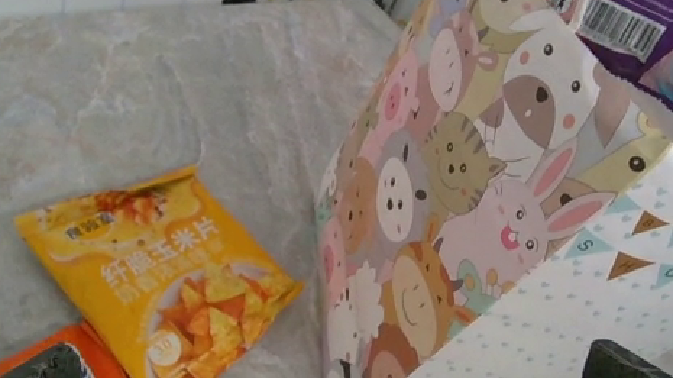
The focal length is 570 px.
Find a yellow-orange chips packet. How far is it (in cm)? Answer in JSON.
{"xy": [167, 275], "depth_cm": 35.8}
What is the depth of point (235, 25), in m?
0.61
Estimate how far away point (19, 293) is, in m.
0.34
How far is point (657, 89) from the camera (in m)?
0.24
